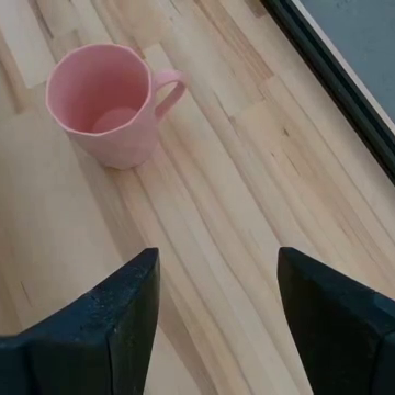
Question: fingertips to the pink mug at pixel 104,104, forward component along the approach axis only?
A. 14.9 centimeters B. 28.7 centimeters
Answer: B

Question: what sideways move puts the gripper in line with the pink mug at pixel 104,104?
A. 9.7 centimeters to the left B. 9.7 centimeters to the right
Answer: A

